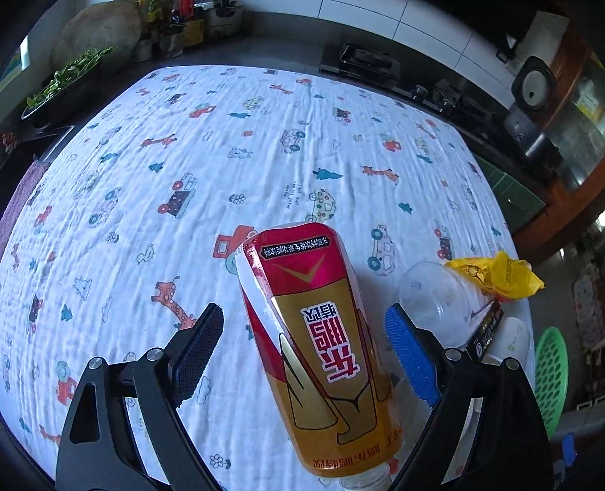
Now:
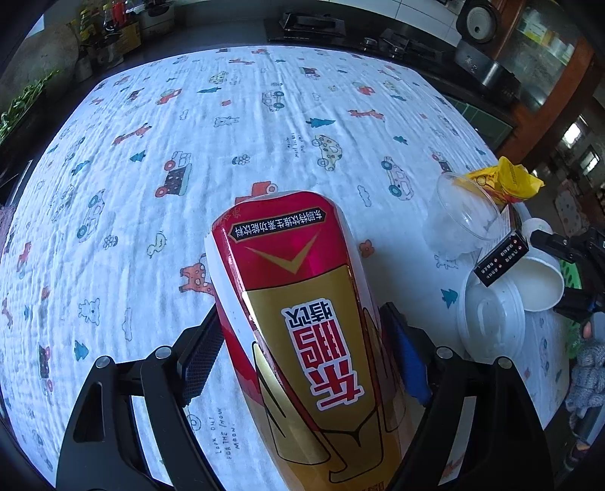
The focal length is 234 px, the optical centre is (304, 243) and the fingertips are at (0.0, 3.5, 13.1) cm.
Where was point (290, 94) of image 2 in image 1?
[311, 137]
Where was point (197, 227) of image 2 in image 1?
[180, 251]
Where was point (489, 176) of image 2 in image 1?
[481, 269]
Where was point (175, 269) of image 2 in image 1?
[153, 280]
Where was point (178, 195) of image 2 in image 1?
[175, 217]
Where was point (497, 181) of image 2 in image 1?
[487, 276]
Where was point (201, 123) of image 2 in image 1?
[218, 149]
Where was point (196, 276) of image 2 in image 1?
[167, 292]
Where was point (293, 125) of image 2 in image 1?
[299, 173]
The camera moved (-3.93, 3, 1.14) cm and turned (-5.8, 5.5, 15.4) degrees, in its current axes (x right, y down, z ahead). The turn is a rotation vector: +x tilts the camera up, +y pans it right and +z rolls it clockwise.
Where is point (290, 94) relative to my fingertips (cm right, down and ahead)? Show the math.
In image 1: (311, 137)
Lens distortion: significant, but it mostly cancels in the depth
With the camera's turn undone = (311, 137) rotated by (5.8, -5.5, -15.4) degrees = (255, 111)
Parallax in x = 255 - 290 = -35 px
Pixels from centre = 255 - 304 = -49 px
Depth = (focal length * move right - pixels from centre * move ahead) / parallax = (234 * (-3.93) - (-49) * 1.14) / (-35) = (-919.62 - (-55.86)) / (-35) = -863.76 / (-35) = 24.7 cm
Right of the camera: about -1.8 cm
Down from the camera: about -18.5 cm
Offset = (right, down, depth) - fingertips = (-1.8, -18.5, 24.7) - (0.0, 3.5, 13.1) = (-1.8, -22.0, 11.6) cm
Between the fingers? no
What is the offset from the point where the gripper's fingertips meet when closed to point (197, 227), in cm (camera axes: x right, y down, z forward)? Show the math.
In image 1: (180, 251)
Lens distortion: too large to triangulate
Depth: about 15.4 cm
Right of the camera: about -7.6 cm
Down from the camera: about -1.2 cm
Offset = (right, down, depth) - fingertips = (-7.6, -1.2, 15.4) - (0.0, 3.5, 13.1) = (-7.6, -4.7, 2.3) cm
Between the fingers? no
